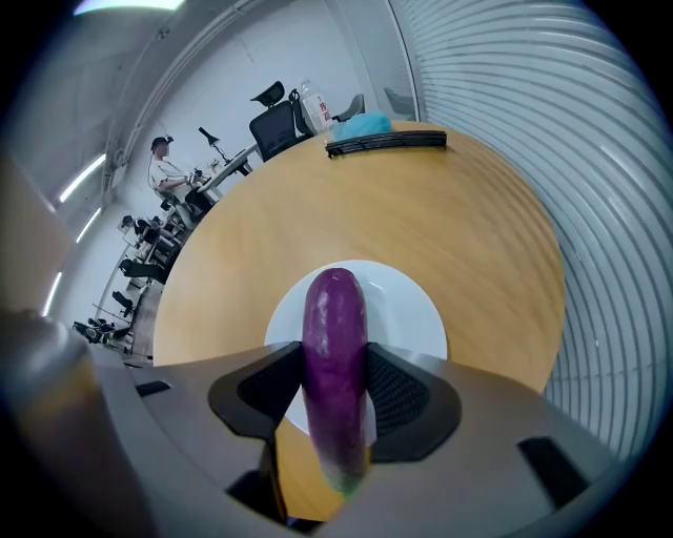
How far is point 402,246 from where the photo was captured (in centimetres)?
17.3

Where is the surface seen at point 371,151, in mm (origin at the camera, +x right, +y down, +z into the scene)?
(86, -276, 326)

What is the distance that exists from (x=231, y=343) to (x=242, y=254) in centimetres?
16.2

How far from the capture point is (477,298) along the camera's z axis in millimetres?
115

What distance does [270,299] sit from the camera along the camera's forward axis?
197 millimetres

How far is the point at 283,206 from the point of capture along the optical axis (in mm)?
314

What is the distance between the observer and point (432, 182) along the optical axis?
0.209 meters

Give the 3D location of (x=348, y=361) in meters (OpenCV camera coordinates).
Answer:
(0.008, 0.057, 0.086)

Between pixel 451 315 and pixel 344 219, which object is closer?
pixel 451 315

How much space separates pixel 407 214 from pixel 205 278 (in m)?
0.402

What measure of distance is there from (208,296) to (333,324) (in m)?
0.291

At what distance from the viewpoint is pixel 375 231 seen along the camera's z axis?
0.650 feet

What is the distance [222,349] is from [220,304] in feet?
0.265

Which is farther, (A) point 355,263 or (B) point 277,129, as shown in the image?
(B) point 277,129

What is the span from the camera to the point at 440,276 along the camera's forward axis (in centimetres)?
13.9

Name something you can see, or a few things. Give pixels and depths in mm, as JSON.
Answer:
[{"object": "blue cloth", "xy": [363, 126], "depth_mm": 354}, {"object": "eggplant", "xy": [333, 357], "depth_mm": 86}, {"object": "office chair", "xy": [276, 124], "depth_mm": 1039}, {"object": "black bar", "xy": [385, 142], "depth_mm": 283}]

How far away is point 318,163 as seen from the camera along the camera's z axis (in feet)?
1.270

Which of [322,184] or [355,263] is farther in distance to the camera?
[322,184]
